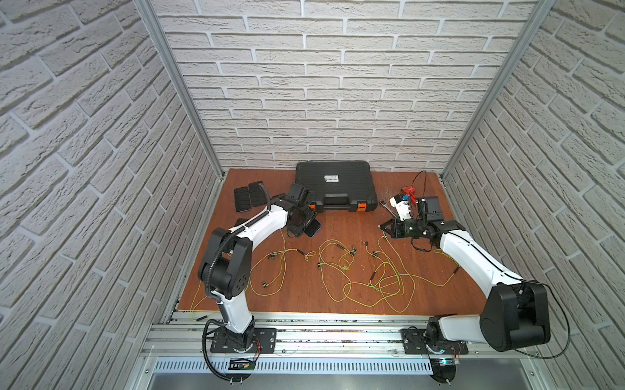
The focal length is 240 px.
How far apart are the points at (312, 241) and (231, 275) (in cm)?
53.0
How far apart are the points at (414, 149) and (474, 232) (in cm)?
46.5
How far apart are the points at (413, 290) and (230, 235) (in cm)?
68.9
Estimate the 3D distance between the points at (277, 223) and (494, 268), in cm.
49.9
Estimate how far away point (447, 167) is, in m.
1.21
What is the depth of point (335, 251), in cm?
96.2
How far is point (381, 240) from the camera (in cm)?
99.3
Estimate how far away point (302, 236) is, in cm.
90.4
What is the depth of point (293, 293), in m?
0.85
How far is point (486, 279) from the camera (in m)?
0.47
